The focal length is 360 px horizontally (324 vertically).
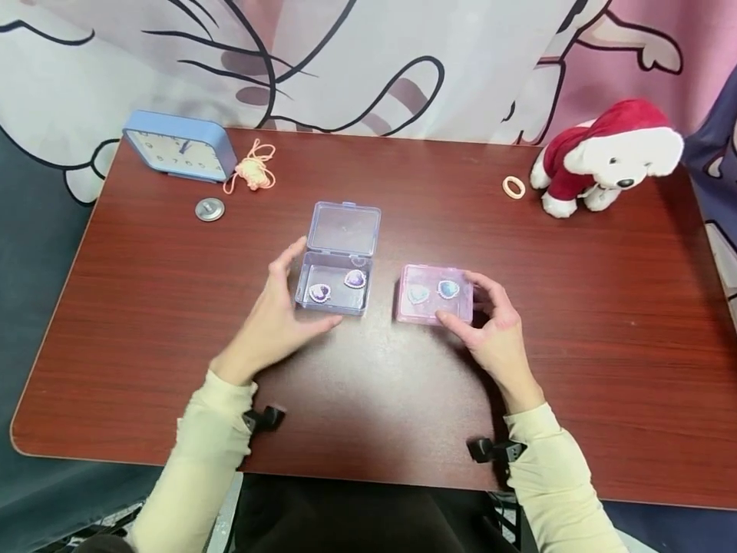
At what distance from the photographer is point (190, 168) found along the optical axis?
1.917 ft

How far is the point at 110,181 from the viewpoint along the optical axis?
589 millimetres

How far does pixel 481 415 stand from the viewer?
0.49m

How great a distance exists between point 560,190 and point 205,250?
1.850 ft

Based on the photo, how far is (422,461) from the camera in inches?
18.20

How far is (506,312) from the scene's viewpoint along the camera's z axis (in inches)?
17.67

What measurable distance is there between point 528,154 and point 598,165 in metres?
0.19

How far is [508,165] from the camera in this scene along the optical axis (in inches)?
25.31

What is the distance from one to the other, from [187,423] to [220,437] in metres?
0.04

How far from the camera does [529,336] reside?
54.1cm

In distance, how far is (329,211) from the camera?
52.7cm

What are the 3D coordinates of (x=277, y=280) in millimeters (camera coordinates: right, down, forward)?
(-105, 5, 409)

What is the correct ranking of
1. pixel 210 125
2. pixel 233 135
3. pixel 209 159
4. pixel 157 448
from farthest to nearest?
pixel 233 135 → pixel 209 159 → pixel 210 125 → pixel 157 448

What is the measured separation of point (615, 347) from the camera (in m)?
0.54

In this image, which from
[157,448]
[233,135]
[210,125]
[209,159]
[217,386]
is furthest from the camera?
[233,135]

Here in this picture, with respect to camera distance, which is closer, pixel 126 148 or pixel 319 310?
pixel 319 310

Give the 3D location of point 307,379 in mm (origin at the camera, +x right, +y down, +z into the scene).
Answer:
(-85, 158, 492)

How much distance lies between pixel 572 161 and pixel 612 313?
0.26 m

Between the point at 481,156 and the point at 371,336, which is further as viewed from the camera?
the point at 481,156

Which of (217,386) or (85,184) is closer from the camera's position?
(217,386)

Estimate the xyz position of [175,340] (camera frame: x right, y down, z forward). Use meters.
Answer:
(-0.278, 0.103, 0.501)

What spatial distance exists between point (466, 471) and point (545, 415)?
0.440 feet

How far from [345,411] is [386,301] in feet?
0.59
